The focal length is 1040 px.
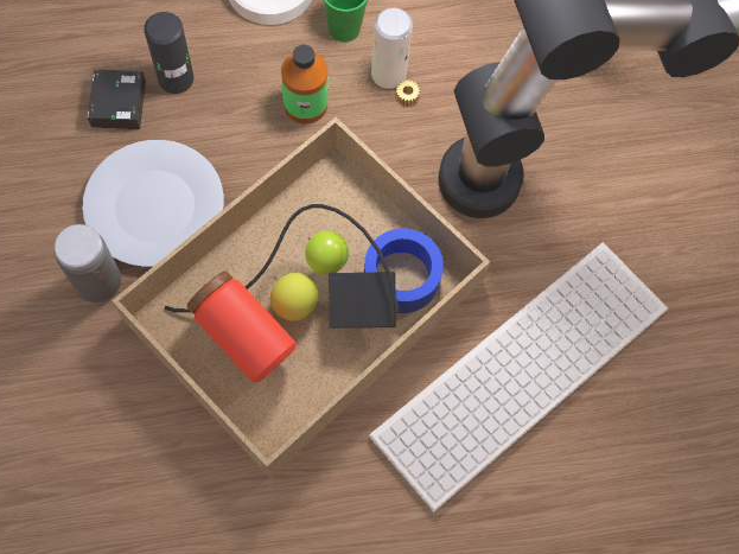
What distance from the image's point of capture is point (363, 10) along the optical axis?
5.031 ft

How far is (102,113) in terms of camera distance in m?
1.505

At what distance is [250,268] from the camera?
1.453 m

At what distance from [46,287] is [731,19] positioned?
3.114 feet

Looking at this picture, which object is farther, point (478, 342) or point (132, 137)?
point (132, 137)

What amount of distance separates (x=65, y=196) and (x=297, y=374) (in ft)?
1.394

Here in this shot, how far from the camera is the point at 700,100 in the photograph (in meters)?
1.582

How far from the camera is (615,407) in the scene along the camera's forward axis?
1.401 metres

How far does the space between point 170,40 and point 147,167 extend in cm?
18.5

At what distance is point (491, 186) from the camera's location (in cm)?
146.0

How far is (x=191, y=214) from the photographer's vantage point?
4.852 ft

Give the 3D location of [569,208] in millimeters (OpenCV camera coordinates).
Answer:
(289, -99, 1508)

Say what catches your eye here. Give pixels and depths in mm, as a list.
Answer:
- box (361, 300): 1367 mm
- plate (151, 199): 1485 mm

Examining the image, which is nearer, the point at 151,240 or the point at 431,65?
the point at 151,240

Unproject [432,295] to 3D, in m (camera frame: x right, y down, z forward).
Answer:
(0.086, 0.026, 1.425)

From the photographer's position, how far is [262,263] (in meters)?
1.456

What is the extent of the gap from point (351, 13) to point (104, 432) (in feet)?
2.248
